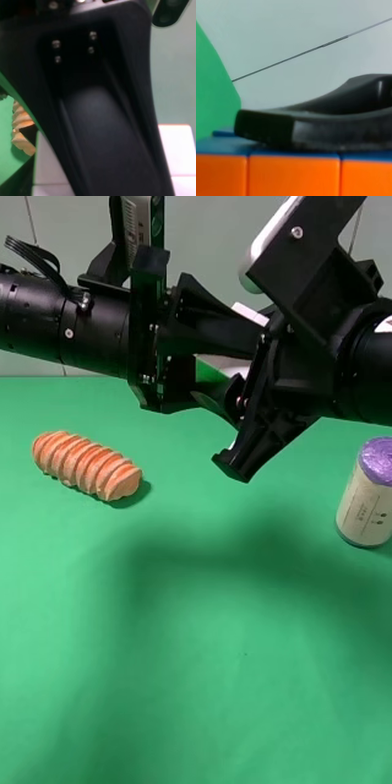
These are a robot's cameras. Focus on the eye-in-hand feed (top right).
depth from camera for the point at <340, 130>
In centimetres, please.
8.8

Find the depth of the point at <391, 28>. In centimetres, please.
69.0

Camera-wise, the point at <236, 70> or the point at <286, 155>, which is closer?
point at <286, 155>

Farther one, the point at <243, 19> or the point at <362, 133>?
point at <243, 19>

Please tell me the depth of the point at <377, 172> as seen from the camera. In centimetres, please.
7.7

